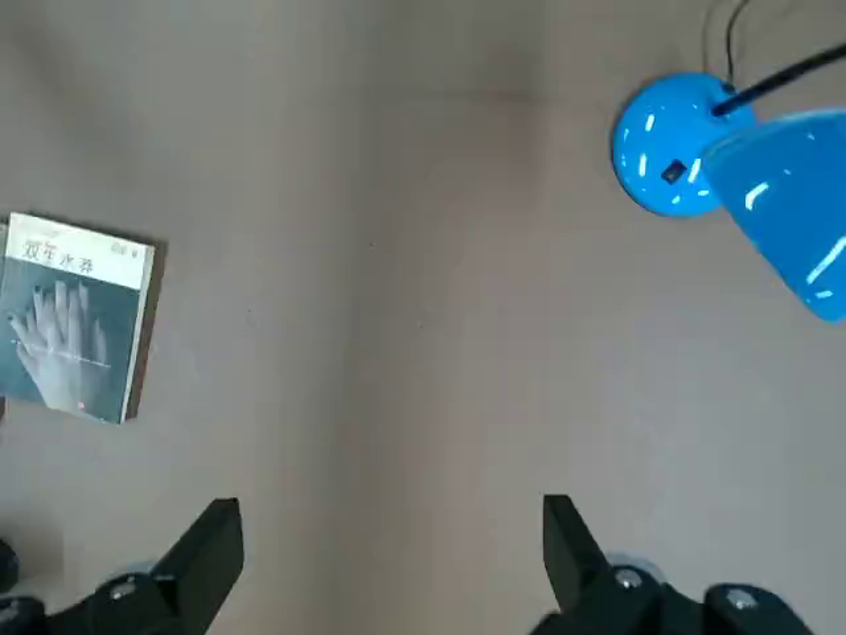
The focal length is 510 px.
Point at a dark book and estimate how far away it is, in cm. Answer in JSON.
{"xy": [74, 290], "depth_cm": 57.3}
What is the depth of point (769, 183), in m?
0.234
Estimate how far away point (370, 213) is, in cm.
55.1
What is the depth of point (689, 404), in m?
0.546
